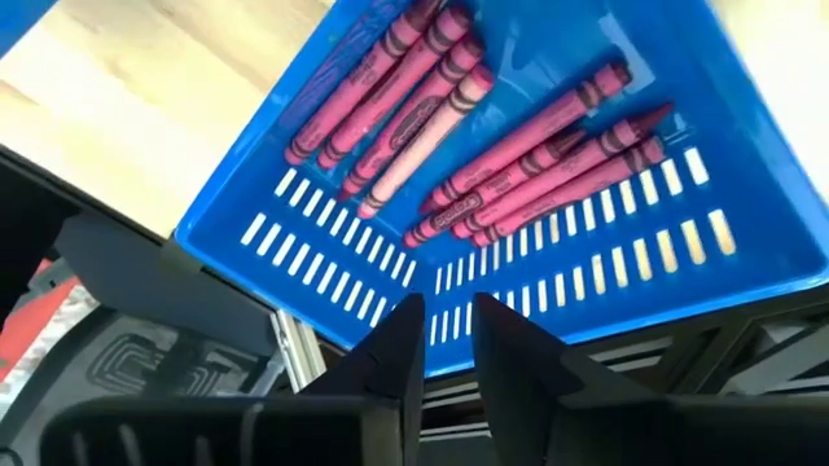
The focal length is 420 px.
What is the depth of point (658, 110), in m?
0.124
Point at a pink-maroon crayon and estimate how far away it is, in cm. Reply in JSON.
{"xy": [645, 154], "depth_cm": 13.2}
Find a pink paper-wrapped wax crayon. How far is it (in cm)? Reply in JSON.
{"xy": [461, 58], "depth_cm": 12.5}
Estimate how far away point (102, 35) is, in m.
0.157
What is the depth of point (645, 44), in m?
0.114
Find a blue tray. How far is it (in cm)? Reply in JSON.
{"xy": [697, 238], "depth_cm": 11.5}
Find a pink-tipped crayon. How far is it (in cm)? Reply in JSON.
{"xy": [473, 88], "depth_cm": 13.0}
